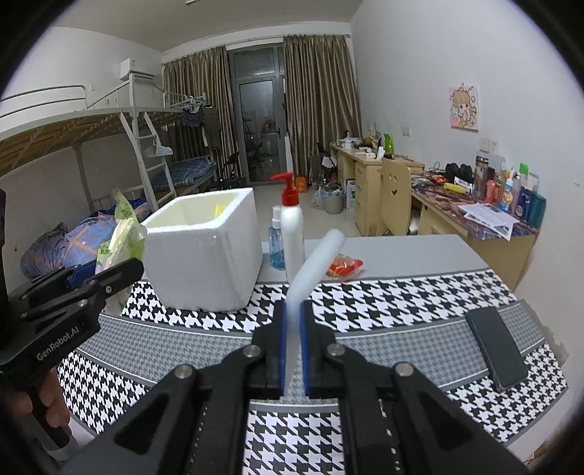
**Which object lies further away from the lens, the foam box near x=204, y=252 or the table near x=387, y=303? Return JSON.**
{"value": "table"}

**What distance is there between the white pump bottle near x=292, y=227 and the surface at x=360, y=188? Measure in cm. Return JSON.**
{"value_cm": 177.8}

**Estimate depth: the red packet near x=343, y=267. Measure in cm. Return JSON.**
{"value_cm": 40.8}

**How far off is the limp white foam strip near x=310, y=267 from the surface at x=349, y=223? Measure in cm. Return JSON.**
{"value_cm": 232.4}

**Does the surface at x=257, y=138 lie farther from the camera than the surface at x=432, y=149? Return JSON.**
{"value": true}

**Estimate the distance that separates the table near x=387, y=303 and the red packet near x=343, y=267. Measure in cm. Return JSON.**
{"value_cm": 10.7}

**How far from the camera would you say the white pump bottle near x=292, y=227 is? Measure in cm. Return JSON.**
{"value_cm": 34.9}

